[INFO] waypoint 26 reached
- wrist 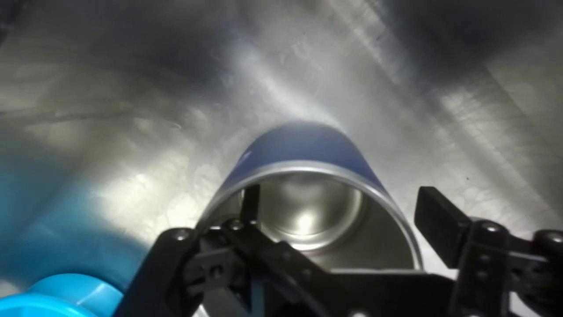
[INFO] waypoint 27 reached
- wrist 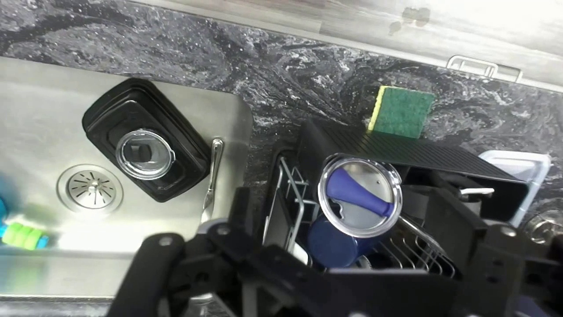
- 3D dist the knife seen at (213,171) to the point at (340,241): 354 millimetres
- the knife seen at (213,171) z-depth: 636 millimetres
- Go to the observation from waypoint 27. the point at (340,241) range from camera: 351 millimetres
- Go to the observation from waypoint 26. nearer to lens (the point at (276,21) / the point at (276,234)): the point at (276,21)
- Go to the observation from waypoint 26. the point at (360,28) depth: 181 millimetres
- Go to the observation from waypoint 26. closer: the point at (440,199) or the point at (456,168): the point at (440,199)
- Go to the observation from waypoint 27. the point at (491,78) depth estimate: 504 millimetres
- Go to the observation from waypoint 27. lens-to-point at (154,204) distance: 656 millimetres
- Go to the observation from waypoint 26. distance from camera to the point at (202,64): 195 millimetres
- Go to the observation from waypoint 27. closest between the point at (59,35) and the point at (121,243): the point at (59,35)
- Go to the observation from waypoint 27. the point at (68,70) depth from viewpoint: 515 millimetres
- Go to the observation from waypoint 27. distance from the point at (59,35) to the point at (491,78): 597 millimetres
